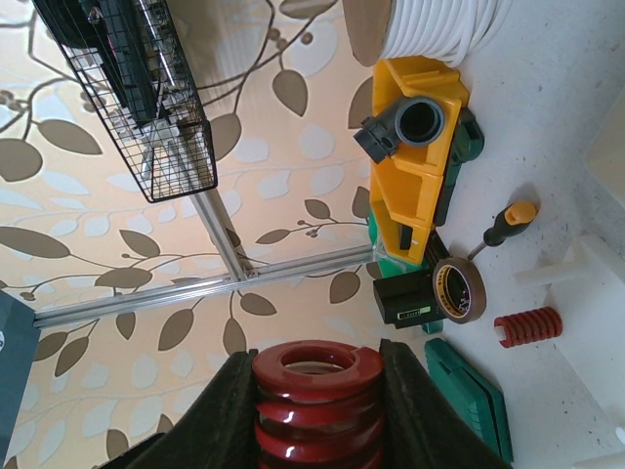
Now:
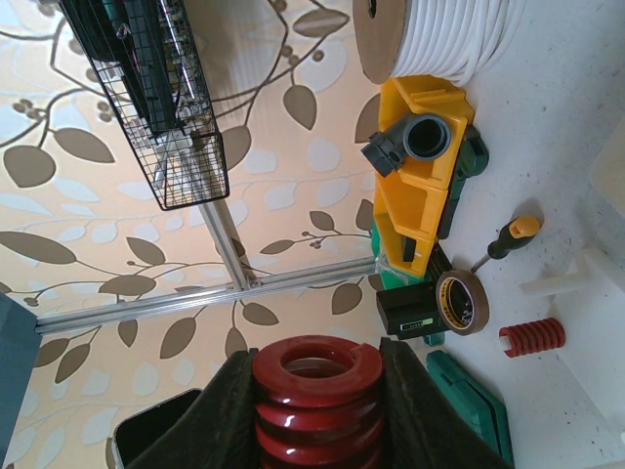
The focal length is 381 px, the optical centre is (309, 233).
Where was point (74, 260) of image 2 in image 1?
[68, 254]
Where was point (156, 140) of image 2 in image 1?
[141, 130]
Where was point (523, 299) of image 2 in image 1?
[520, 287]
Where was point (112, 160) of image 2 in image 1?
[100, 152]
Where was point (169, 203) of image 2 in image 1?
[155, 195]
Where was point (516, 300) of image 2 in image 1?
[512, 288]
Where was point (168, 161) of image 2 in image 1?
[154, 152]
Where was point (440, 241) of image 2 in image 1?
[437, 228]
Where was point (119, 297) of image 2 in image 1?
[116, 290]
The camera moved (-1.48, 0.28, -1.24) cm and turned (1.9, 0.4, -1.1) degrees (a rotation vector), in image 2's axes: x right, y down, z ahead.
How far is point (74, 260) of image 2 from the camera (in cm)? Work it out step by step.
In image 1: (68, 254)
Lens distortion: small
With the camera's turn undone = (68, 254) rotated by (-1.9, -0.4, 1.1) degrees = (63, 262)
Parallax in x = 63 - 74 = -11 px
Pixels from centre = 63 - 309 = -246 px
Depth = (focal length * move right - pixels from centre * move ahead) / parallax = (381 * (-1.48) - (-246) * (-1.24)) / (-11) = (-563.88 - 305.04) / (-11) = -868.92 / (-11) = 79.0 cm
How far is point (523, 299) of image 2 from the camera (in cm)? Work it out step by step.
In image 1: (520, 287)
Lens distortion: small
With the camera's turn undone = (520, 287) rotated by (-1.9, -0.4, 1.1) degrees = (516, 304)
Parallax in x = 516 - 523 = -7 px, too small to triangulate
Estimated depth ~ 44.4 cm
